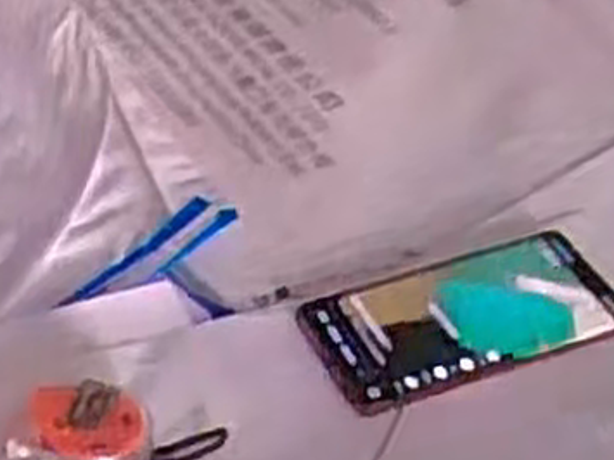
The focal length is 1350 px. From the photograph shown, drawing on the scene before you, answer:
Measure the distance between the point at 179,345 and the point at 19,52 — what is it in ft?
0.903

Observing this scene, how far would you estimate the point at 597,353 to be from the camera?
73.4cm

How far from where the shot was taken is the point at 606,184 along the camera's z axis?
834 mm

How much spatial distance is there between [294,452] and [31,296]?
16.1 cm

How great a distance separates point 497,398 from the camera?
2.316 ft

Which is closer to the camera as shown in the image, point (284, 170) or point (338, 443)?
point (338, 443)

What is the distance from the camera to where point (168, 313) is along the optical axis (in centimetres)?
71.6

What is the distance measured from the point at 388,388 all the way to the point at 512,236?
14.5 cm

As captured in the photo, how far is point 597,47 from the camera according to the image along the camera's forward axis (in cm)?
95.8

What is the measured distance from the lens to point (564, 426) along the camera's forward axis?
698 mm

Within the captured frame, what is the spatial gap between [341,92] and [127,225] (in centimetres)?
20.5

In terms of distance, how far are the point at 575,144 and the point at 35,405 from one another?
0.402 meters

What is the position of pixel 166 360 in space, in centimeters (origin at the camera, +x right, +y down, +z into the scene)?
(-7.2, 6.7, 69.6)

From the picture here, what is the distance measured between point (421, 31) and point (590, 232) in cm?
22.6

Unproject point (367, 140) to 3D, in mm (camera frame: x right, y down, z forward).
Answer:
(38, -57, 868)

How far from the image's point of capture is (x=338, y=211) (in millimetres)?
802

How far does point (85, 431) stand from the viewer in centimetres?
62.8

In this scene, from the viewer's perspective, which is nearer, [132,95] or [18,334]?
[18,334]

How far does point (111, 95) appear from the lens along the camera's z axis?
83.3 centimetres

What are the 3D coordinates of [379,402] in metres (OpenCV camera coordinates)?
(0.035, 0.085, 0.693)
